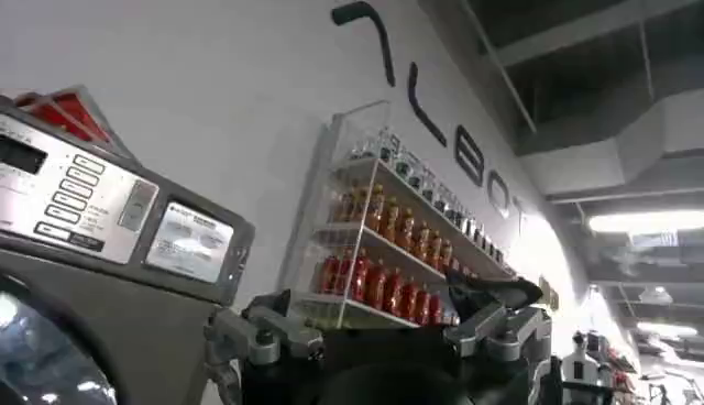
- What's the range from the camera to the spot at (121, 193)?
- Depth: 0.253 m.
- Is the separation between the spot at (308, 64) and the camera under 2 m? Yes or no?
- Yes.
